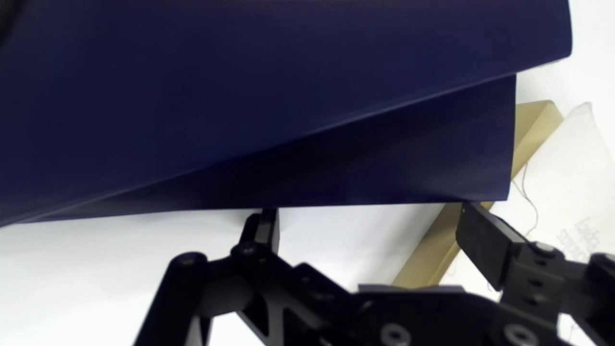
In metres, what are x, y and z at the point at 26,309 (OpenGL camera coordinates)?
(-0.106, -0.052, -0.126)

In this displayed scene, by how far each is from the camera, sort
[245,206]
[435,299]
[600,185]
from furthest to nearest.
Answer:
1. [600,185]
2. [245,206]
3. [435,299]

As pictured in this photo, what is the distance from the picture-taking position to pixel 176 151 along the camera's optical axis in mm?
103

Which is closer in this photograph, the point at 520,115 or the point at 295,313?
the point at 295,313

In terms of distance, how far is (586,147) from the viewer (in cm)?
17.7

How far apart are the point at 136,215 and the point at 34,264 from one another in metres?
0.039

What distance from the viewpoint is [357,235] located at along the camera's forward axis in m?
0.164

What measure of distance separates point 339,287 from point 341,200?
0.180 feet

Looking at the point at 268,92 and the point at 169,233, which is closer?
the point at 268,92

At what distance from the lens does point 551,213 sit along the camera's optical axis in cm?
17.7

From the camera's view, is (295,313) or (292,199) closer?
(295,313)

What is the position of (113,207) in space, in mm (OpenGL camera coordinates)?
(-73, -14, -127)

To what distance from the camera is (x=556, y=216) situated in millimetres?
179

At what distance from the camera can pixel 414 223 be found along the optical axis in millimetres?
173

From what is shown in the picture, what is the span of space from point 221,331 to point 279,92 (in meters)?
0.114

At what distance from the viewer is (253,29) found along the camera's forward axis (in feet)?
0.335

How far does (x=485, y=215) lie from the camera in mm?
136

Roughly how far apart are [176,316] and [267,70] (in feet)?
0.244

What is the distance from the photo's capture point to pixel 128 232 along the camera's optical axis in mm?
134

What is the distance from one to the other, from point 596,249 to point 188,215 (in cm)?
22.9

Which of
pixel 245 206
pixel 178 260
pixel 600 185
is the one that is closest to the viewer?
pixel 178 260

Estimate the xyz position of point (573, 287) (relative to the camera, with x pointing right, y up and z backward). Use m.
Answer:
(0.086, -0.037, -0.105)

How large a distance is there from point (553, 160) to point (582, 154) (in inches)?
0.81
